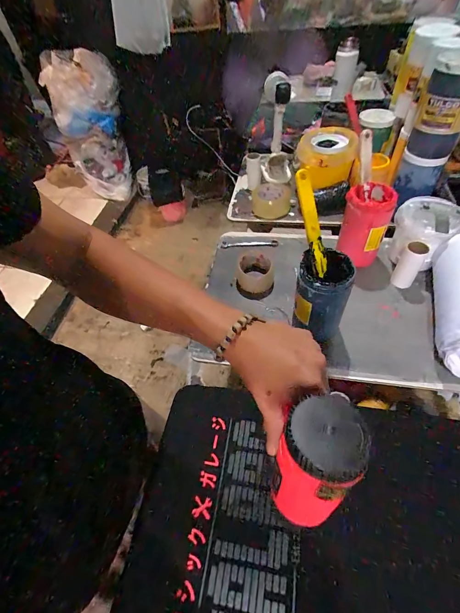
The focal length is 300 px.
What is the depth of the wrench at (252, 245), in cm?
81.4
